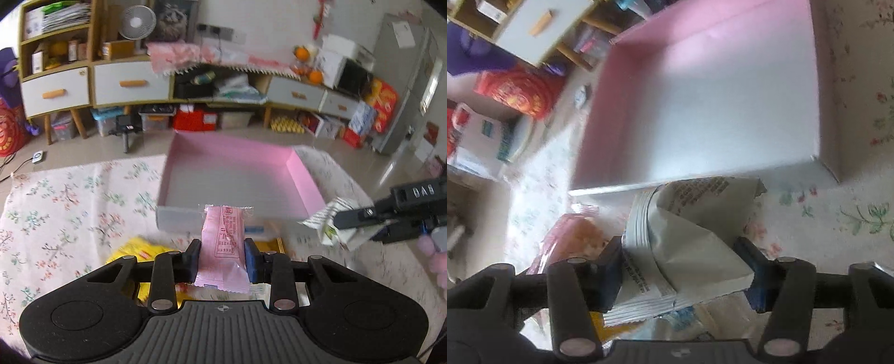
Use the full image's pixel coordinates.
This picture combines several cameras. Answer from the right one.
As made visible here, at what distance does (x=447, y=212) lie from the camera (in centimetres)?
209.5

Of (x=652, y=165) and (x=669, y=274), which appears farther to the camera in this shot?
(x=652, y=165)

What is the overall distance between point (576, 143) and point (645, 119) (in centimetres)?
14.8

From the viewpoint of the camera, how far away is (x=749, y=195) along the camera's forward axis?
14.2 cm

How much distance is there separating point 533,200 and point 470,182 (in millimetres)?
1635

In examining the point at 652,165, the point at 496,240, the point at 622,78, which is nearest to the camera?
the point at 652,165

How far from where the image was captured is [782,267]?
9.8 cm

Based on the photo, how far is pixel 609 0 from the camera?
3.508ft

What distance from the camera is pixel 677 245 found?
0.395ft

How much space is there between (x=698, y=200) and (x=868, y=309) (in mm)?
79

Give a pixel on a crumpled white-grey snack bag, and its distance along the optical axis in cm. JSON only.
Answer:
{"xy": [691, 239], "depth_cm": 12.1}

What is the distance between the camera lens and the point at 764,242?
0.754ft

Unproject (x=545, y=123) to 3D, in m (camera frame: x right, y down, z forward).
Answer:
(-0.544, -0.246, 1.437)

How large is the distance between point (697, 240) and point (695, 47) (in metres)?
0.281

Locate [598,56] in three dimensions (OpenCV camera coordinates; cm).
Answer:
(-27.9, -47.2, 124.9)

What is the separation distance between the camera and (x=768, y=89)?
27.0 cm

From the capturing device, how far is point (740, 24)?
314mm

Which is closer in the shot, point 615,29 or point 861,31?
point 861,31
